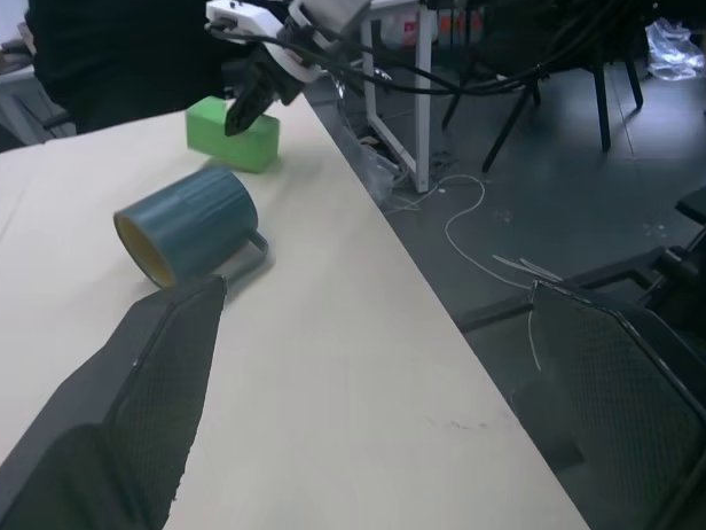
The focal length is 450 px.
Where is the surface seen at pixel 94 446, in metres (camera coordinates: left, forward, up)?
(0.033, 0.057, -0.023)

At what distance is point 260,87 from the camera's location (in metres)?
0.462

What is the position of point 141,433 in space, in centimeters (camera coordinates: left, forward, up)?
(3.0, 6.3, -2.4)

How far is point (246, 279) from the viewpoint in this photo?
40.3 centimetres

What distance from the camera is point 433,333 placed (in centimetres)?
32.6

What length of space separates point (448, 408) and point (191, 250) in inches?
8.61

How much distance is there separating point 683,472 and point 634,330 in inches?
0.82

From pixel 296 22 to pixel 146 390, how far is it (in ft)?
1.413

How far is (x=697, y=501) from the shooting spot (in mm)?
60

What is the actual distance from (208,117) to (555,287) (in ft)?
1.663

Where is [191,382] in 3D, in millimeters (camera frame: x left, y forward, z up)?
(29, 81, -21)

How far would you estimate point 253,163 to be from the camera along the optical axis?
1.741ft

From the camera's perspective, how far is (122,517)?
6.2 cm

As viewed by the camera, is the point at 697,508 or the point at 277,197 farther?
the point at 277,197

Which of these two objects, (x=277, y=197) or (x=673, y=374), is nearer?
(x=673, y=374)

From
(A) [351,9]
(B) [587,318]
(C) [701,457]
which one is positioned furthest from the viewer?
(A) [351,9]

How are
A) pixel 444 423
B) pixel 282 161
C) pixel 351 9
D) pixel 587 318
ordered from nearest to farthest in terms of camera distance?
pixel 587 318 → pixel 444 423 → pixel 351 9 → pixel 282 161

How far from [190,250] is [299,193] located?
0.183 m

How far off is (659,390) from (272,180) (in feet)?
1.641

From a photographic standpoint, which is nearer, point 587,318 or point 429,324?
point 587,318

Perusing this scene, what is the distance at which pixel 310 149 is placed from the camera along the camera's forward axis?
57.4 cm

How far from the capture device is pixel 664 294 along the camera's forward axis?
58.0 centimetres

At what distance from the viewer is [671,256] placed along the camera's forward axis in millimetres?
534
